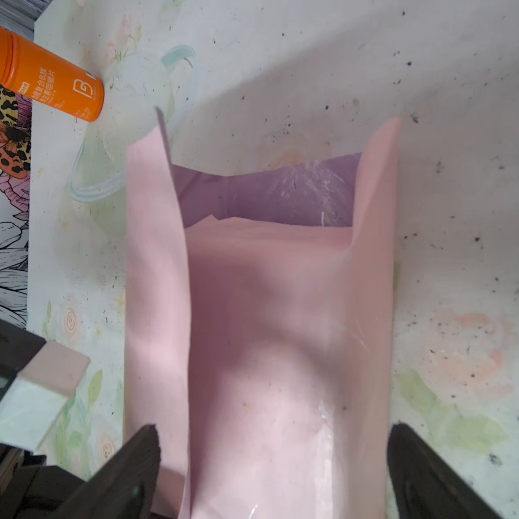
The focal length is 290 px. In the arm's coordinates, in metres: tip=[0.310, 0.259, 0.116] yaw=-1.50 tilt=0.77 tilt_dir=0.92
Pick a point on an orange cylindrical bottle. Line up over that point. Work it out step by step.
Orange cylindrical bottle: pixel (12, 62)
Going straight down, the gripper lands at: (369, 364)
Offset right in the image ≈ -0.334 m
Offset up in the image ≈ 0.258 m
Image right, in the arm's axes = (cos(yaw), sin(yaw)) = (cos(-1.50), sin(-1.50)) = (0.071, -0.997)
Image up, in the arm's axes = (-sin(yaw), cos(yaw)) = (0.997, 0.071)
Move = offset right * image right + offset up * image up = -0.334 * (0.071, -0.997) + 0.258 * (0.997, 0.071) = (0.234, 0.351) m
New position = tip + move = (0.310, 0.259) + (0.234, 0.351) = (0.544, 0.610) m
Distance to move = sqrt(0.234^2 + 0.351^2) = 0.422 m
Lined up before the move (within 0.02 m)? 0.422 >= 0.02, so no
